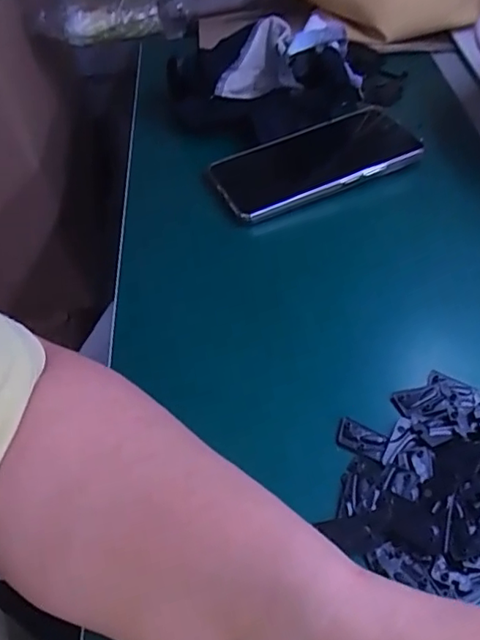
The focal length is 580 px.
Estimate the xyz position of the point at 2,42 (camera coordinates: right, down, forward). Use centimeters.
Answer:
(-26.0, -30.3, 64.0)

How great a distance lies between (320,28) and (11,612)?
1.561 feet

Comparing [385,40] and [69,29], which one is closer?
[385,40]

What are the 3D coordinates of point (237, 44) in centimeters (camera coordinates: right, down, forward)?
(-0.2, -23.8, 50.4)

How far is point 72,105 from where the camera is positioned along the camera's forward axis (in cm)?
72.5

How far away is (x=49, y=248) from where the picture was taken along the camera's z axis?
76.5 cm

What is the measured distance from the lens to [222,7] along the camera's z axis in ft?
2.167

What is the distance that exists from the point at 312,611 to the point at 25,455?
134 mm

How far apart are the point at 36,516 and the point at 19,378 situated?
0.058 meters

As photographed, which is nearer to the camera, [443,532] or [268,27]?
[443,532]

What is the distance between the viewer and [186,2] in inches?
25.98

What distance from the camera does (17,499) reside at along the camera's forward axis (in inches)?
9.41

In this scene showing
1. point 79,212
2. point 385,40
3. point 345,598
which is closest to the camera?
point 345,598

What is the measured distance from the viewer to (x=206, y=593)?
193mm

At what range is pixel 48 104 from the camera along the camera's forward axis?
0.707 meters

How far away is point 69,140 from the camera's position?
2.395 ft

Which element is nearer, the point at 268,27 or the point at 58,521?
the point at 58,521

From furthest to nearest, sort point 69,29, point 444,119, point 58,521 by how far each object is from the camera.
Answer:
1. point 69,29
2. point 444,119
3. point 58,521

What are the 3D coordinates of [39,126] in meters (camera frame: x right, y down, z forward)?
(-0.247, -0.239, 0.721)

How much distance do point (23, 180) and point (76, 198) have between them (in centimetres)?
7.9

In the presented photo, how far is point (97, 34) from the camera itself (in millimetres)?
663

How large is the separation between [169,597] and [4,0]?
64.0cm

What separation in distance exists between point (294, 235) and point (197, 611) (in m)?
0.315
